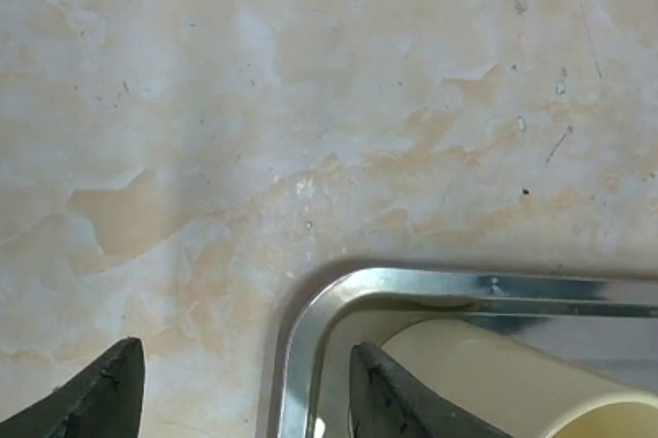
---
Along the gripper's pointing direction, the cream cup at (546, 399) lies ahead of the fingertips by 12 mm.
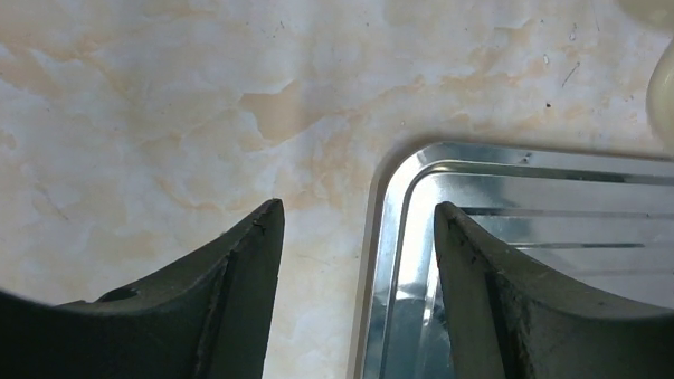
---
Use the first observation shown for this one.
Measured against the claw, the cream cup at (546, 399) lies right.
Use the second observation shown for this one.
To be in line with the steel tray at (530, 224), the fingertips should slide 112 mm to the right.
